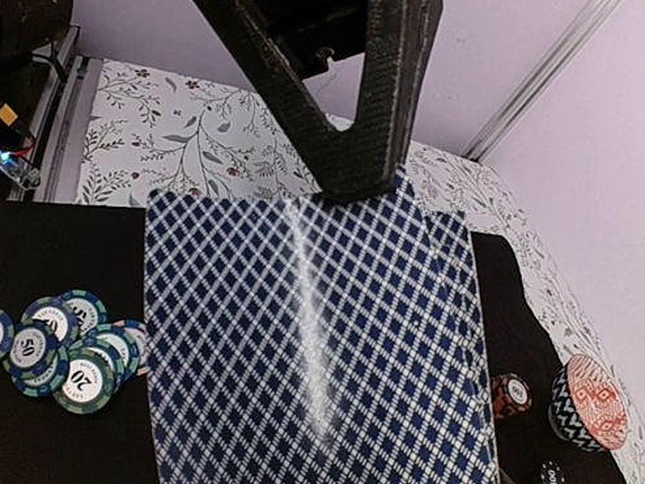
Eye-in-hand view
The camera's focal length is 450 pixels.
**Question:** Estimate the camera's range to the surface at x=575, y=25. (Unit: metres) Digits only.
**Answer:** 0.642

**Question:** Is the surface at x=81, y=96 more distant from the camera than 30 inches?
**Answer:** No

